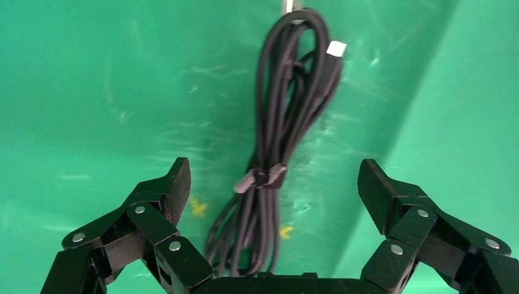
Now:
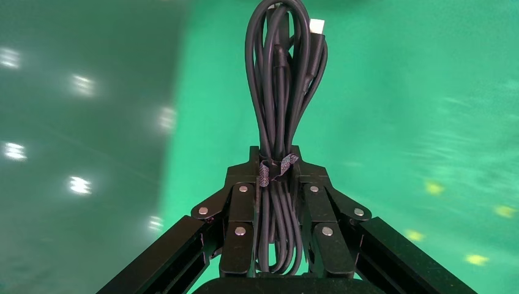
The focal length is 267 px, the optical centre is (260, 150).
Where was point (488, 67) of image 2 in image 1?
[249, 38]
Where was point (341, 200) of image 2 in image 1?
on the gripper
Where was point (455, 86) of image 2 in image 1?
[211, 64]
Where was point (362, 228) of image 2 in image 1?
on the gripper
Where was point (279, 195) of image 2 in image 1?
moved
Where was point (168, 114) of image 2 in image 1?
out of view
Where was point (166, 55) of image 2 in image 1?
out of view
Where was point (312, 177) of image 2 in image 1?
on the gripper
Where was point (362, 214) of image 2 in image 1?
on the gripper
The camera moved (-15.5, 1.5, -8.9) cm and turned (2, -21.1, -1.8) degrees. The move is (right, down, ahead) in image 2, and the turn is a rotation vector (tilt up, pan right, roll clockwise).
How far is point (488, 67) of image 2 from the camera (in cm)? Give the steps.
Match in image 1: (249, 38)
Lens distortion: small
Corrected for the turn = (249, 38) rotated by (-2, 21.1, 1.8) degrees = (354, 44)
Shift in x = 354 - 488 = -134 px
Pixels from centre = 354 - 260 = 94 px
Depth = (focal length * move right - pixels from centre * move ahead) / shift = (267 * (-15.5) - 94 * (-8.9)) / (-134) = (-4138.5 - (-836.6)) / (-134) = -3301.9 / (-134) = 24.6 cm
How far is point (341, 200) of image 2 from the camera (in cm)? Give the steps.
Match in image 1: it moves with the camera, so can't triangulate
Depth ≈ 11.6 cm
